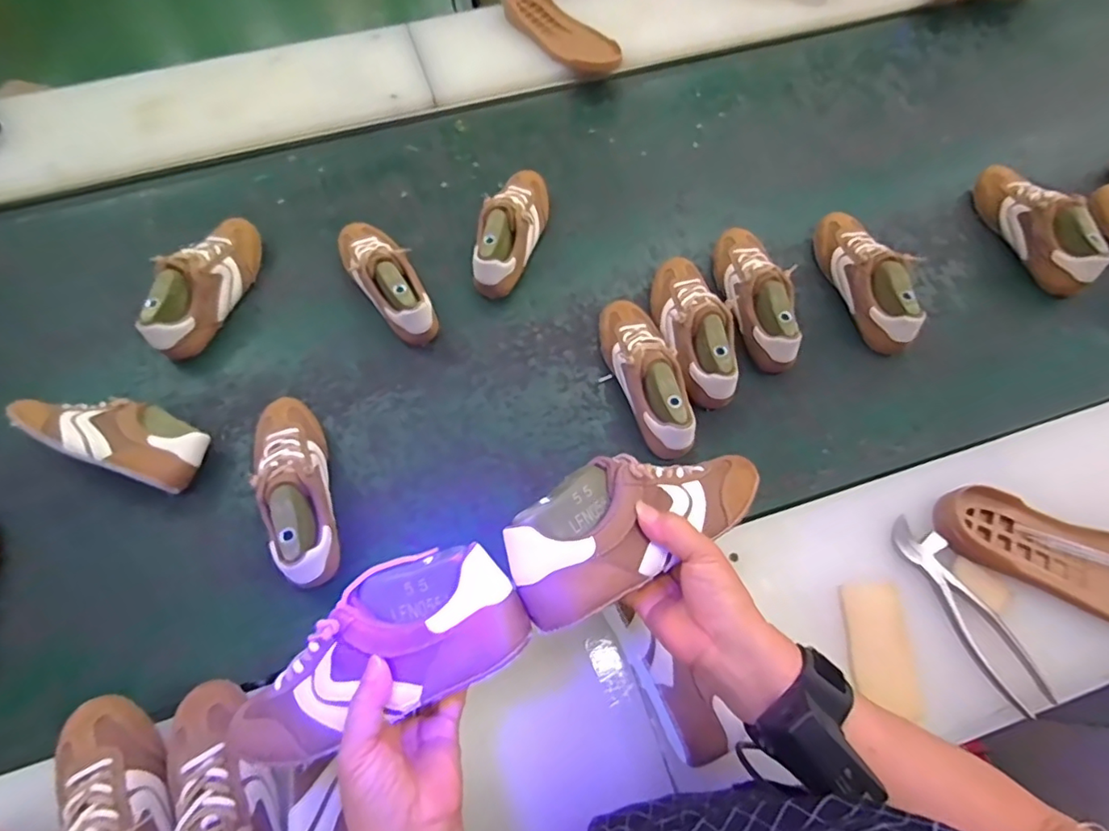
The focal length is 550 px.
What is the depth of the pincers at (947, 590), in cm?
54.6
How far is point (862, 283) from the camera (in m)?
0.73
